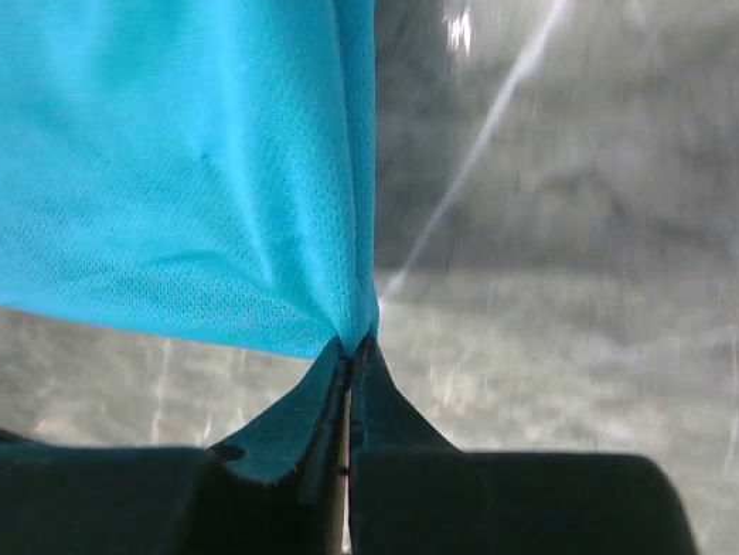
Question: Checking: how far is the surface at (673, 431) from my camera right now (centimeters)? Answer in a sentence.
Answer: From the lens, the surface at (673, 431) is about 17.8 cm away.

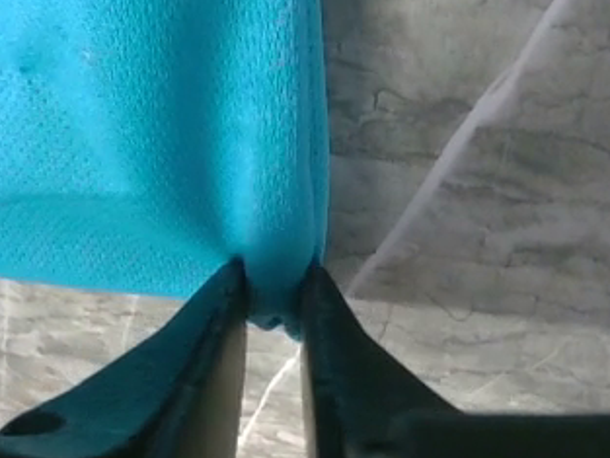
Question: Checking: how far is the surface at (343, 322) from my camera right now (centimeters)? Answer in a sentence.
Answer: From the lens, the surface at (343, 322) is about 11.2 cm away.

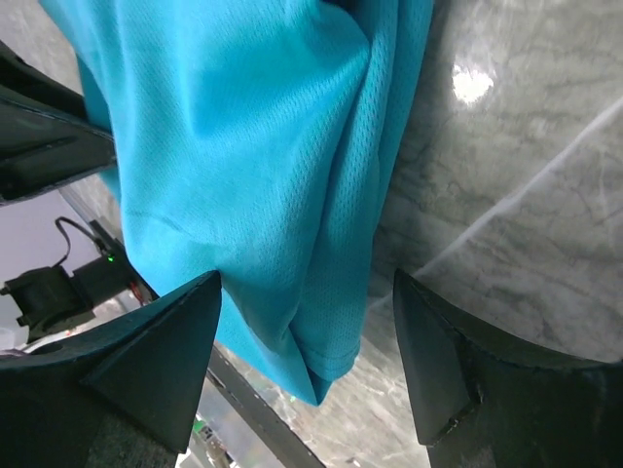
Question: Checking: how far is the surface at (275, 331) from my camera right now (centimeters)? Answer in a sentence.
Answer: From the lens, the surface at (275, 331) is about 13.3 cm away.

